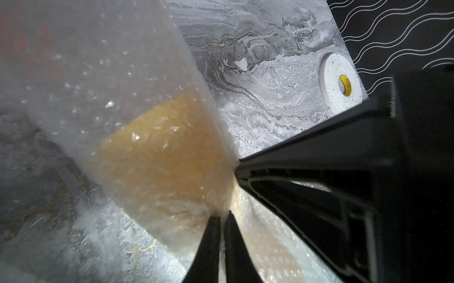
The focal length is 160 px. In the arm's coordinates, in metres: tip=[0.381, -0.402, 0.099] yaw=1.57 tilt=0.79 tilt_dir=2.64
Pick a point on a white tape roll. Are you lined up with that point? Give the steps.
White tape roll: at (340, 80)
Where the gripper would land, going straight down: (190, 201)
Offset right in the picture ≈ 0.295 m
Offset up in the picture ≈ 0.197 m
Picture right, in the arm's axes = (cos(yaw), sin(yaw)) = (cos(1.57), sin(1.57)) = (0.001, 1.000)
Picture up, in the arm's axes = (-sin(yaw), cos(yaw)) = (-1.000, 0.001)
Move = offset right × picture right + offset up × picture up = 0.295 × (0.001, 1.000) + 0.197 × (-1.000, 0.001) = (-0.197, 0.295) m
Goal = tip + move = (0.381, -0.402) + (-0.197, 0.295) = (0.184, -0.107) m
Distance to move = √((-0.197)² + 0.295²) = 0.355 m
Lined up (within 0.02 m)? 0.355 ≥ 0.02, so no
